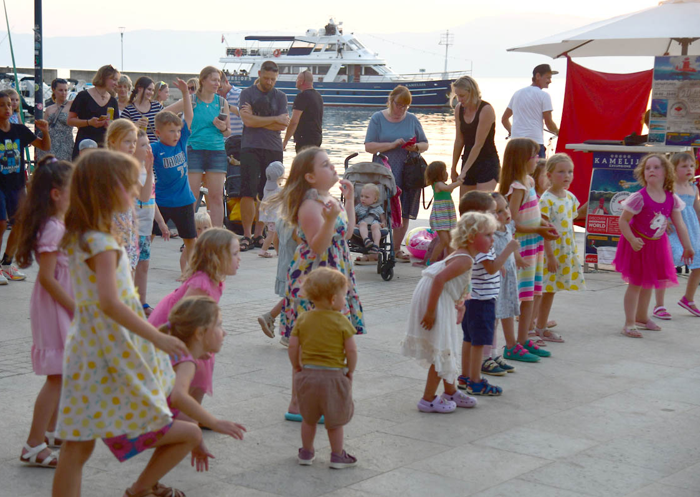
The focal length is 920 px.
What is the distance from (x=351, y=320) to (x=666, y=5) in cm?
830

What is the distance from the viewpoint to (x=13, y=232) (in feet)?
13.9

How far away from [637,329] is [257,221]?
5.24m

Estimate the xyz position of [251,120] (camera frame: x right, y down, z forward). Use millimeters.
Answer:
(-1152, -1495, 10798)

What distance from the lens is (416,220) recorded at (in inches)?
551

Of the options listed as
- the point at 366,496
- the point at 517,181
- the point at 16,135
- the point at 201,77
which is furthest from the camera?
the point at 201,77

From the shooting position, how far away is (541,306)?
24.0 feet

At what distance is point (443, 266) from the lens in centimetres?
523

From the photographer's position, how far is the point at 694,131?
1108cm

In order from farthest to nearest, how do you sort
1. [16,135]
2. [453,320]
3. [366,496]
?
1. [16,135]
2. [453,320]
3. [366,496]

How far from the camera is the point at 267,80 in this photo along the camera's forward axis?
35.3 ft

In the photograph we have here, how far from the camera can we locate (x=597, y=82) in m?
13.8

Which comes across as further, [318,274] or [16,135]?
[16,135]

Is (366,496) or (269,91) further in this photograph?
(269,91)

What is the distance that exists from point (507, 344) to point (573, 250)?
1211 mm

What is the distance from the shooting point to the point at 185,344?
3.80 meters

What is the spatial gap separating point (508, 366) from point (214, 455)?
246 cm

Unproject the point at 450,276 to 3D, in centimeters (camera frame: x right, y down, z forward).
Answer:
(56, 16, 516)

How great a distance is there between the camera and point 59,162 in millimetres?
4227

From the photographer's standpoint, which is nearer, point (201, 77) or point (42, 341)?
point (42, 341)

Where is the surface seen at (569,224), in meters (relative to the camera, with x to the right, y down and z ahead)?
(1.74, -0.19, 7.30)

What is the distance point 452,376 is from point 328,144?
34357mm

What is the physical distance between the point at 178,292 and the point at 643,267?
4.41m
